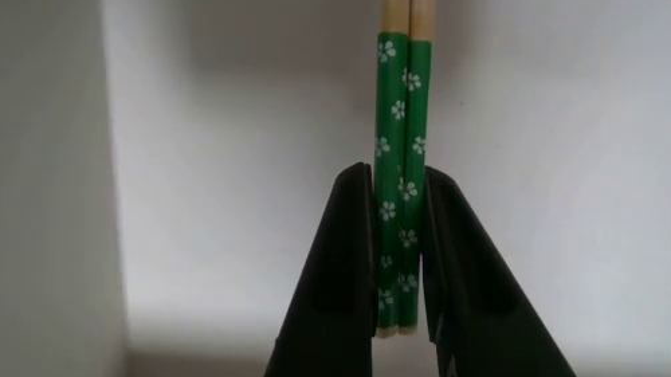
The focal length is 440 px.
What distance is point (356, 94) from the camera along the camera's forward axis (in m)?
0.17

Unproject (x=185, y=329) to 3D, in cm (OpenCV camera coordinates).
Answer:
(-7.2, 6.8, 21.6)

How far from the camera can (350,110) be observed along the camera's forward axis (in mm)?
170

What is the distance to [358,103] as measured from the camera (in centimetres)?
16.9

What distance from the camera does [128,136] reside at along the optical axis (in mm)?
177

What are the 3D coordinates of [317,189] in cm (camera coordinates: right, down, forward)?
(-0.7, 0.1, 18.2)

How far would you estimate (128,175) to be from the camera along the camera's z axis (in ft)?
0.60

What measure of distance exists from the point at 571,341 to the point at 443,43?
6.20 inches

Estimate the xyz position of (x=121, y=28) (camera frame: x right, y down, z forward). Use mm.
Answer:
(-76, -57, 161)

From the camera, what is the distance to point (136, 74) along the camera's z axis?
16.5 cm

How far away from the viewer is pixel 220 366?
0.23m

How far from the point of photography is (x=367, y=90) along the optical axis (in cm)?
16.7

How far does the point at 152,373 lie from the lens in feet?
0.73
